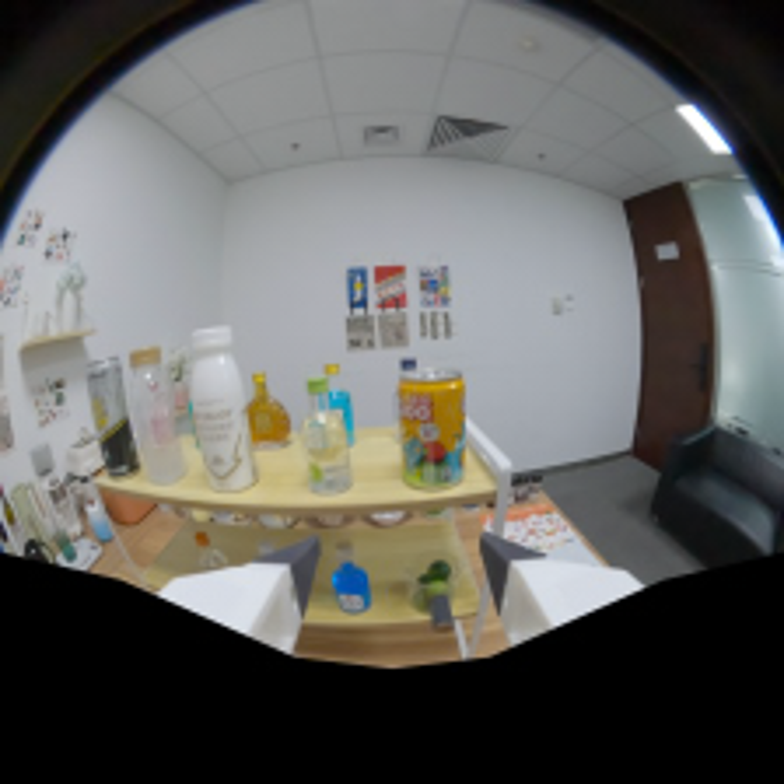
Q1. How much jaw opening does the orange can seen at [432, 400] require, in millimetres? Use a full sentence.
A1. Side to side, the width of the orange can seen at [432, 400] is about 50 mm.

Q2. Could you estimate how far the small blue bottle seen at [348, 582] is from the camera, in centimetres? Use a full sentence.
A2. Relative to the camera, the small blue bottle seen at [348, 582] sits at a depth of 27.4 cm.

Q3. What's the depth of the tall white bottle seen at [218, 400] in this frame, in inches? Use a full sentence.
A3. The tall white bottle seen at [218, 400] appears at a camera distance of 9.1 in.

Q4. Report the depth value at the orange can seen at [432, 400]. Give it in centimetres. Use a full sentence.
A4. The camera sees the orange can seen at [432, 400] at a depth of 22.8 cm.

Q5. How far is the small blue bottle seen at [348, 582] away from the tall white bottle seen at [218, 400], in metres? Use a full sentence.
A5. Going straight from the small blue bottle seen at [348, 582] to the tall white bottle seen at [218, 400] covers 0.221 m.

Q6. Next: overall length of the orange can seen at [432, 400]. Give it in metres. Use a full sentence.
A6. Along its longest axis, the orange can seen at [432, 400] measures 0.096 m.

